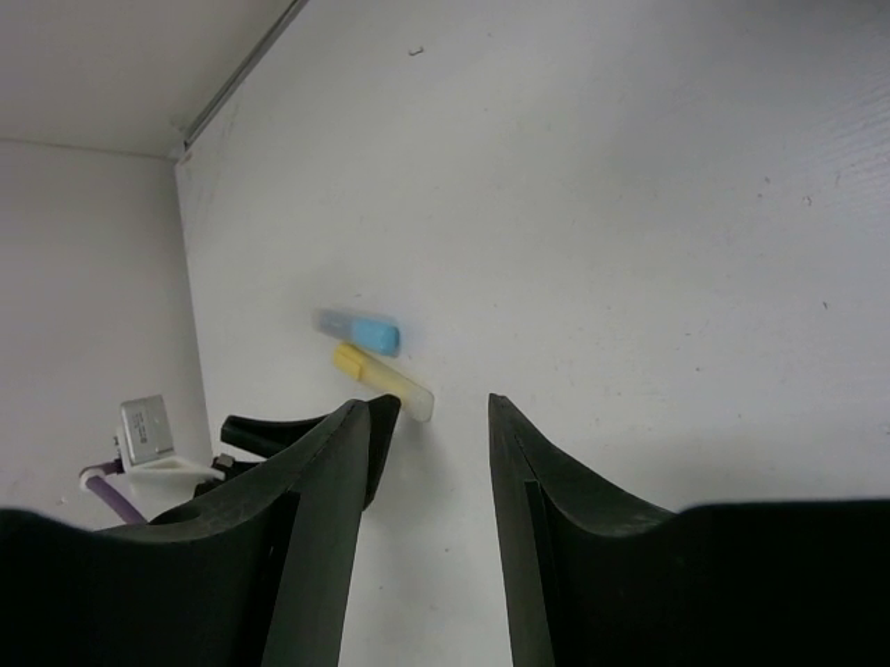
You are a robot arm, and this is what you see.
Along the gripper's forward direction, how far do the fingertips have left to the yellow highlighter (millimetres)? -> 195
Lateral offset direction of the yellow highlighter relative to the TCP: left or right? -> left
